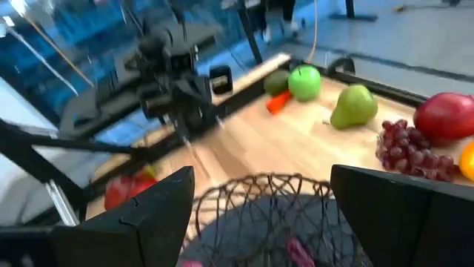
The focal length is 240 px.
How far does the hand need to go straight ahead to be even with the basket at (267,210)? Roughly 23.9cm
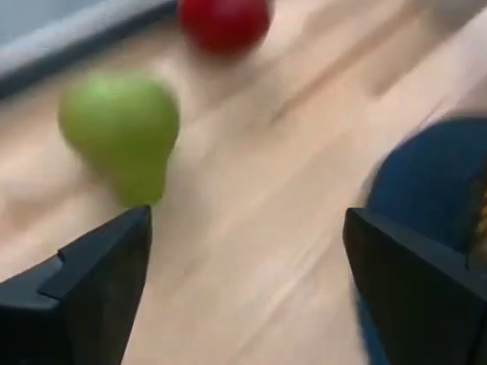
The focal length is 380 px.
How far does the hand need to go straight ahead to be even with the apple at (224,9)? Roughly 23.7cm
